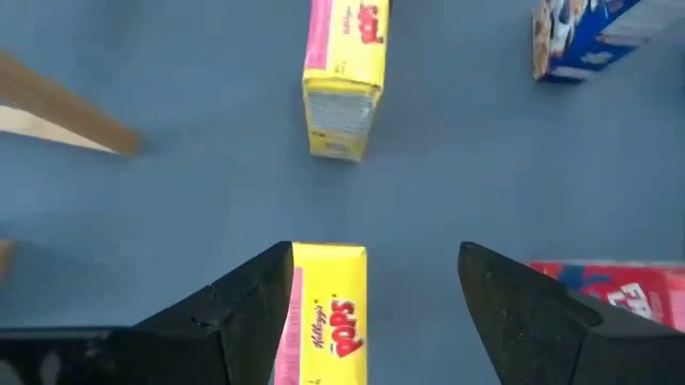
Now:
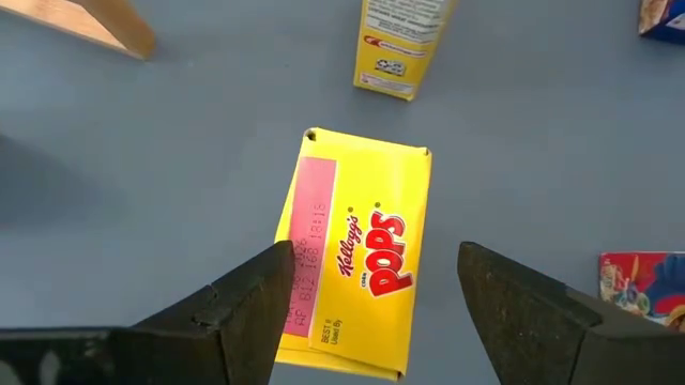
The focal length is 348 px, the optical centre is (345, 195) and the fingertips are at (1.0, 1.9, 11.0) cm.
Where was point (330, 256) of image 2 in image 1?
[306, 336]
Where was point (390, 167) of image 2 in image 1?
[339, 267]
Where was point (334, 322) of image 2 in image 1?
[315, 381]
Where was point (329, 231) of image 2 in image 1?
[302, 318]
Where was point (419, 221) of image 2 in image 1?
[363, 299]
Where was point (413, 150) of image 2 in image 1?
[355, 250]
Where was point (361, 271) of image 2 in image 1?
[328, 342]
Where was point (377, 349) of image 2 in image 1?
out of view
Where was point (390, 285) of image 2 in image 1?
[349, 348]
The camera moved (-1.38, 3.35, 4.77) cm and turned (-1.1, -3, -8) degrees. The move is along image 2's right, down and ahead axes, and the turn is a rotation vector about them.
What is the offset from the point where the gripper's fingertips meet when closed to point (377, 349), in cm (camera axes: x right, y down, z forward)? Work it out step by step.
Match in image 1: out of view, so can't triangulate
Depth by eye ≈ 9.6 cm
Right of the camera = (x − centre x) × depth ÷ focal length = (377 − 345) × 9.6 ÷ 348 = 0.9 cm
Down from the camera = (y − centre y) × depth ÷ focal length = (349 − 195) × 9.6 ÷ 348 = 4.2 cm
Offset = (right, down, depth) − fingertips = (0.9, 4.2, 9.6) − (1.0, 1.9, 11.0) = (-0.1, 2.3, -1.4) cm
Is that point where the fingertips would close? maybe
